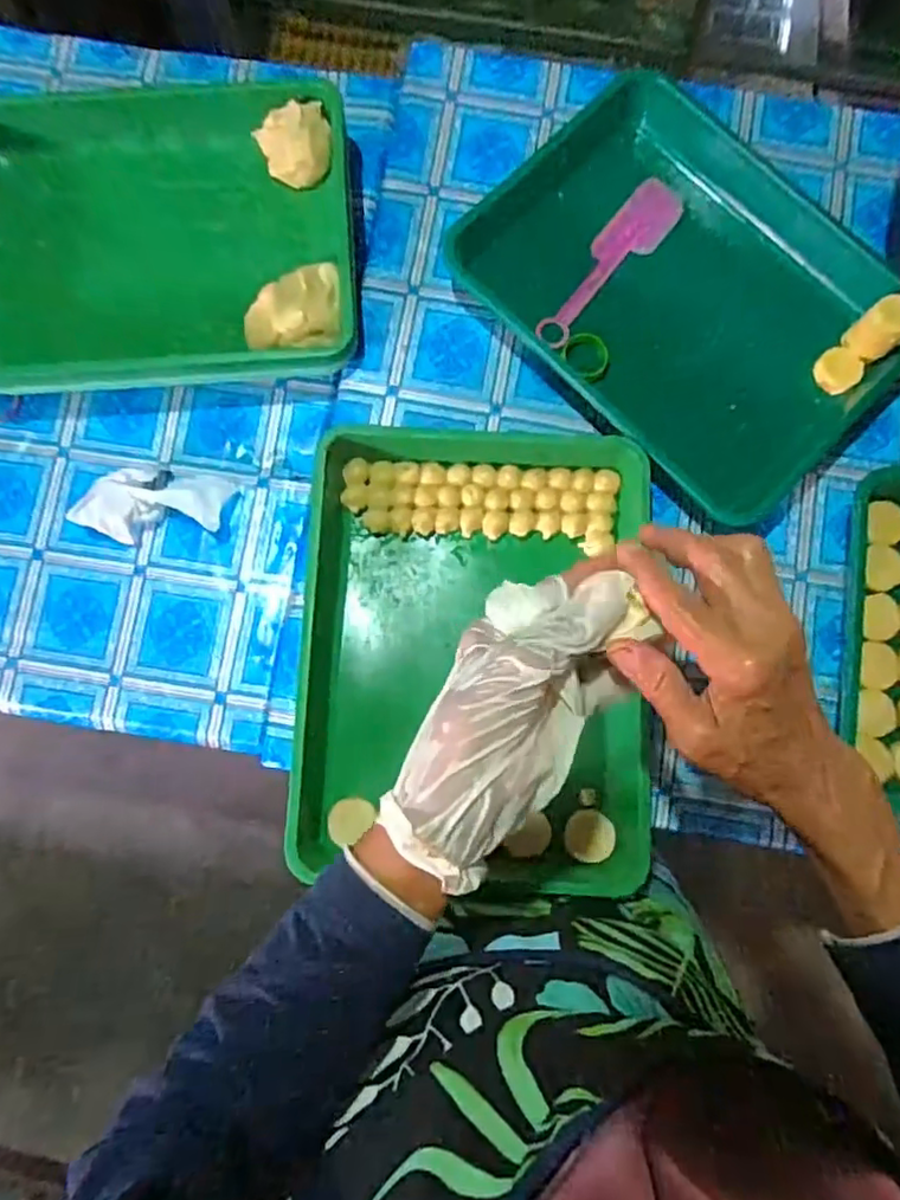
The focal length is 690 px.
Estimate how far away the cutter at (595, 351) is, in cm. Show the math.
Edge pixels: (570, 335), (605, 374)
Real size across the view ≈ 4.7 cm
Size in the image = √((605 - 570)² + (374 - 335)²) = 52 px
Depth = focal length · real size / size in the image = 690 · 4.7 / 52 = 62.4 cm
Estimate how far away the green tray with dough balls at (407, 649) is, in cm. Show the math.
Edge pixels: (495, 433), (495, 889)
Real size across the view ≈ 37.5 cm
Size in the image = 889 - 433 = 456 px
Depth = focal length · real size / size in the image = 690 · 37.5 / 456 = 56.7 cm
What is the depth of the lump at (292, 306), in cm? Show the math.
Edge pixels: (244, 316), (340, 316)
Real size across the view ≈ 8.8 cm
Size in the image = 340 - 244 = 96 px
Depth = focal length · real size / size in the image = 690 · 8.8 / 96 = 63.3 cm
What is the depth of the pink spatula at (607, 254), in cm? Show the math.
Edge pixels: (672, 188), (544, 341)
Real size across the view ≈ 18.6 cm
Size in the image = √((672 - 544)² + (341 - 188)²) = 199 px
Depth = focal length · real size / size in the image = 690 · 18.6 / 199 = 64.5 cm
